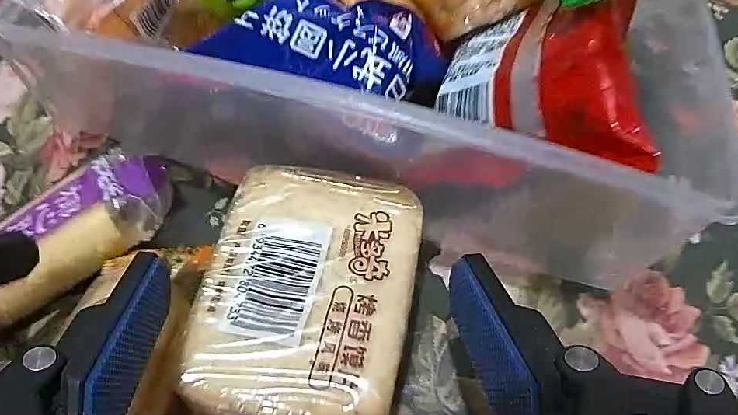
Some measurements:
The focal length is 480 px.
- Any idea how wide the barcode seen at (283, 261) is? Report lengths in inches.
- A grasp on the barcode seen at (283, 261) requires a jaw opening of about 0.8 inches.
